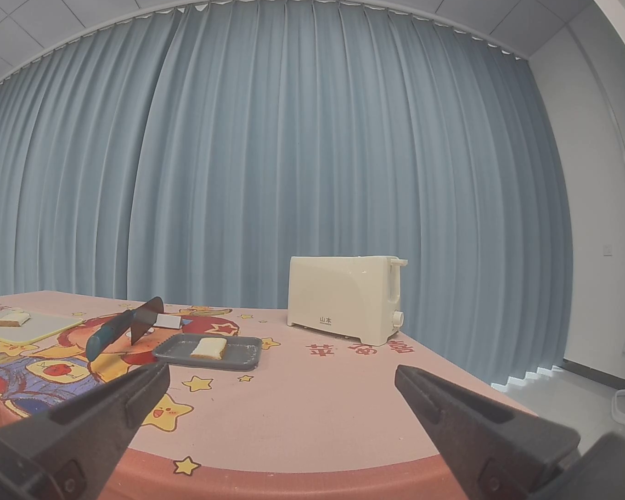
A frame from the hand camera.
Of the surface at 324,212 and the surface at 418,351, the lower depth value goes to the surface at 418,351.
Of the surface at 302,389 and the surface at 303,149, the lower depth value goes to the surface at 302,389.
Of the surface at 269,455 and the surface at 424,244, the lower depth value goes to the surface at 269,455.
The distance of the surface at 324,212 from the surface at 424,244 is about 1.9 feet.
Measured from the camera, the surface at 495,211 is 4.4 feet away.
